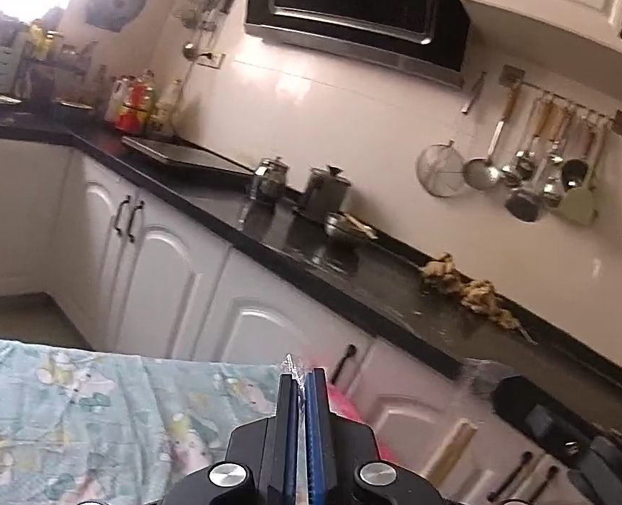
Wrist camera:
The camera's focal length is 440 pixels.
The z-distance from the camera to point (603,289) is 1.048 meters.
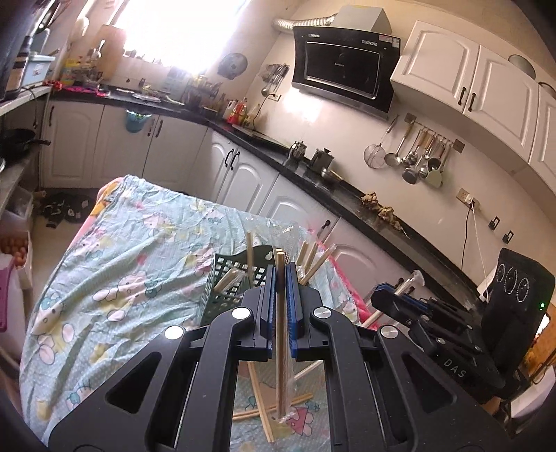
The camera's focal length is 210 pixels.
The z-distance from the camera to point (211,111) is 1.628 meters.
